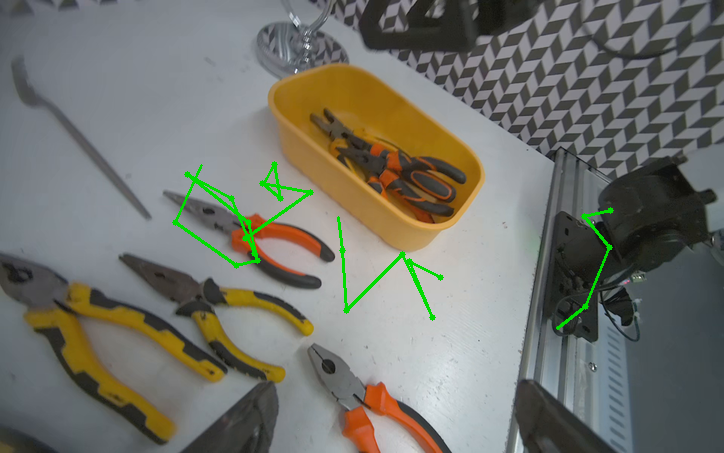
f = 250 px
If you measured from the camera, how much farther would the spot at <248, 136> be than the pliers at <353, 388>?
~11.5 cm

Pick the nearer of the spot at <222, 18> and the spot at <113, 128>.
The spot at <113, 128>

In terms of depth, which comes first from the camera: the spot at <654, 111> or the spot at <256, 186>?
The spot at <256, 186>

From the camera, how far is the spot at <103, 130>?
~26.5 cm

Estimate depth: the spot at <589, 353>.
~29.7 cm

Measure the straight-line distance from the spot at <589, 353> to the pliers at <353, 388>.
~28.1 cm

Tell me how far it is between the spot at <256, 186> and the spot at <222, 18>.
~35.0 cm

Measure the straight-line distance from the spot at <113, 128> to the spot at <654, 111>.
~78.0 cm

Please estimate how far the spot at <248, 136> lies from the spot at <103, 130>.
~13.5 cm

